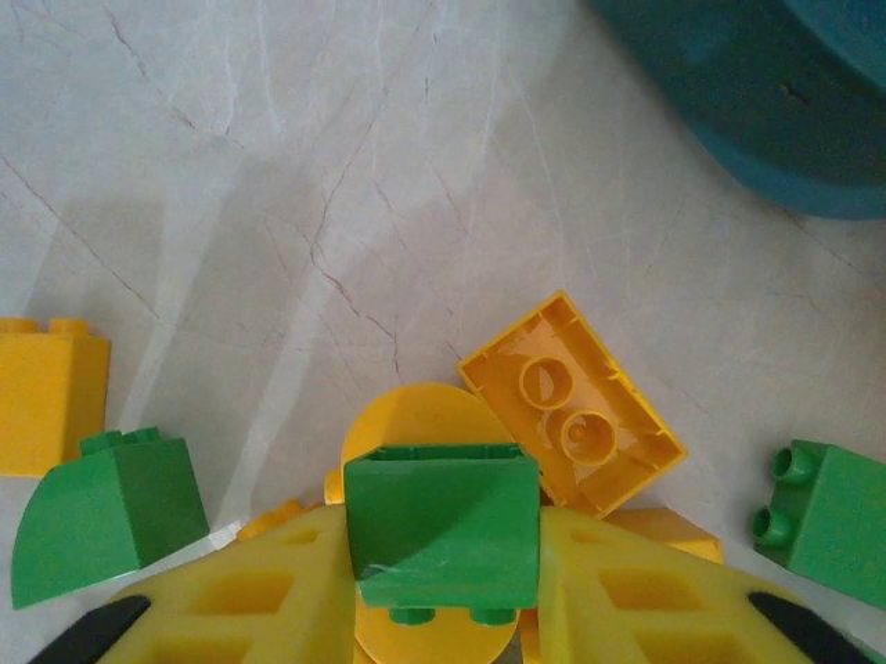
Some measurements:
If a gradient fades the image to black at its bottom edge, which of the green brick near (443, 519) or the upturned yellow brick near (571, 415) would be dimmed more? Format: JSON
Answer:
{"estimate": "the green brick"}
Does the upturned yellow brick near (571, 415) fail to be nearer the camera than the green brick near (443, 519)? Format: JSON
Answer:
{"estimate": "yes"}
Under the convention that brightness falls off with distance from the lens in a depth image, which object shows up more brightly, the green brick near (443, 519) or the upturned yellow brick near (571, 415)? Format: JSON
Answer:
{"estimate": "the green brick"}
